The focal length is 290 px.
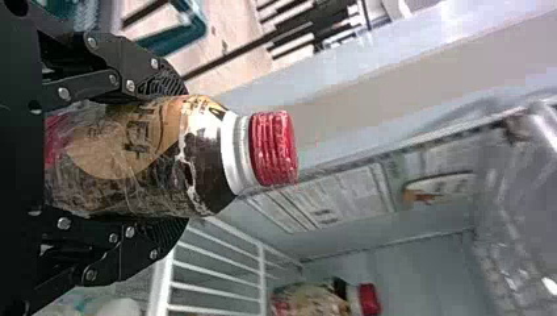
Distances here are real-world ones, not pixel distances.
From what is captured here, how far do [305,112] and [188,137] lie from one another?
0.113 m

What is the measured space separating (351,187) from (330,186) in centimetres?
2.3

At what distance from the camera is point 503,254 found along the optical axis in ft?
1.041

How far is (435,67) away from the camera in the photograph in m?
0.185

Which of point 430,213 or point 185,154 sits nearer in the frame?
point 185,154

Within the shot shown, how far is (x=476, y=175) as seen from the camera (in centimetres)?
28.0

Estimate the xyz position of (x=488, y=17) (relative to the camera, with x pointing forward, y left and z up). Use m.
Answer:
(0.171, -0.124, 0.084)

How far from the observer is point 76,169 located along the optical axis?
0.129 m

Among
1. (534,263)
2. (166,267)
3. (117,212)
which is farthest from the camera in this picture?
(534,263)

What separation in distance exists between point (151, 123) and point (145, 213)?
4.5 cm

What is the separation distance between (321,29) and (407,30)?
3.292 meters

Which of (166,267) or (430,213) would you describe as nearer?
(166,267)

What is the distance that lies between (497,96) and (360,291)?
0.248 metres

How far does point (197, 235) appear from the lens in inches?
11.05

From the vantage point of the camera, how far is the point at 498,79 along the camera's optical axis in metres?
0.185

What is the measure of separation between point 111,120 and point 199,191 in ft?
0.180

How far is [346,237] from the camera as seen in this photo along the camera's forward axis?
42.4 cm

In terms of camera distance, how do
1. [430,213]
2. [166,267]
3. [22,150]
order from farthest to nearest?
[430,213] > [166,267] > [22,150]

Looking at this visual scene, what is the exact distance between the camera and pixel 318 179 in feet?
0.898

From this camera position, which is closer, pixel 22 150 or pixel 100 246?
pixel 22 150

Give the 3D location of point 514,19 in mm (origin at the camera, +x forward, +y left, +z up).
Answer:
(167, -137, 81)

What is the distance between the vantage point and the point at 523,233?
0.816ft

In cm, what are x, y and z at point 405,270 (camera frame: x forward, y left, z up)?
(46.3, -20.0, -18.6)
